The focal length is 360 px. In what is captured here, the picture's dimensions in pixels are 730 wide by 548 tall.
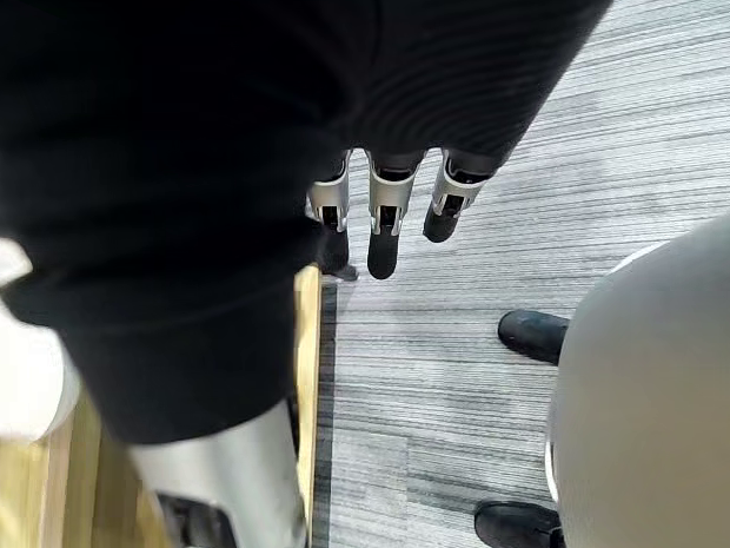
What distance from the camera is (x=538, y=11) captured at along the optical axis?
51mm

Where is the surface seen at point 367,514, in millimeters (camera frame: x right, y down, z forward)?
(5, 401, 578)

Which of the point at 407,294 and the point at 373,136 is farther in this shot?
the point at 407,294

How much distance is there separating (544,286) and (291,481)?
541 mm

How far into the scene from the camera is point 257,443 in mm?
64

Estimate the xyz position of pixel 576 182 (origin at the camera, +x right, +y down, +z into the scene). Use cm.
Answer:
(31.8, -13.8, 54.4)

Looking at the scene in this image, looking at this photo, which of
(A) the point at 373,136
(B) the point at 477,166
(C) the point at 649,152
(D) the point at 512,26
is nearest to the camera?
(D) the point at 512,26

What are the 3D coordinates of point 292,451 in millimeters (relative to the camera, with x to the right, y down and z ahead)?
(-15, 38, 74)

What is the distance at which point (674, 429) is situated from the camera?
116 millimetres

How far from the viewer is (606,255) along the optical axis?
1.682 feet

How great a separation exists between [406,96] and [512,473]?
0.586 metres

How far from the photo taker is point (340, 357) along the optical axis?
0.644 m

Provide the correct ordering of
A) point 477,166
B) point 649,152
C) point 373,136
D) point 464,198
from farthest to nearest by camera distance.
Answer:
point 649,152 > point 464,198 > point 477,166 > point 373,136

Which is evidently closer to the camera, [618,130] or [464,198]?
[464,198]

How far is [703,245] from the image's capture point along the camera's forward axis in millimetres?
132

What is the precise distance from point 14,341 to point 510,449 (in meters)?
0.571

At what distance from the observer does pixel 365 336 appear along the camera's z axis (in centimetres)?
63.3

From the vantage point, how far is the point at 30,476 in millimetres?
241

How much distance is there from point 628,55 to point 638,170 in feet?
0.607

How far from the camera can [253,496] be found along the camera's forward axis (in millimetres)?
65

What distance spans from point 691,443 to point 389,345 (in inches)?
20.12

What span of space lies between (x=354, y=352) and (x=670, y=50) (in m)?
0.673

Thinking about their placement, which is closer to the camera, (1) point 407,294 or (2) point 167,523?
(2) point 167,523
